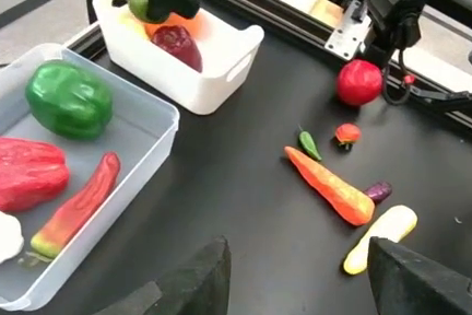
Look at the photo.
(1) Is the red pepper seen at (21, 164) hovering to the left of the claw?
Solution: yes
(2) Tell me: right or left, which direction moves the gripper toward the green pepper seen at (67, 93)?
Solution: left
(3) Which vertical direction in the frame gets the green pepper seen at (67, 93) over to the red pepper seen at (21, 164)?
Solution: down
(4) Is a 110 mm forward movement of the gripper going to overshoot the red pepper seen at (21, 164) with the fingertips?
Solution: no
